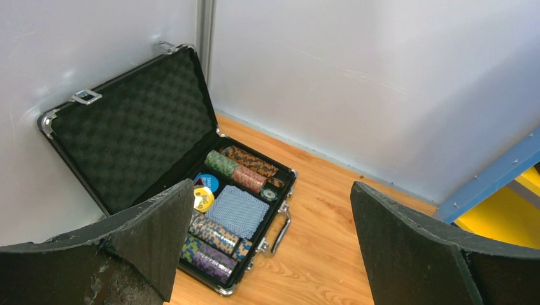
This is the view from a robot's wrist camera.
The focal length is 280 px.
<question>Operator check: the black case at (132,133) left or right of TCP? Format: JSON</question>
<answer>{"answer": "left"}</answer>
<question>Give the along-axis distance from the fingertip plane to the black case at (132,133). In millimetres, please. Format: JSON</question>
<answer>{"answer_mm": 233}</answer>
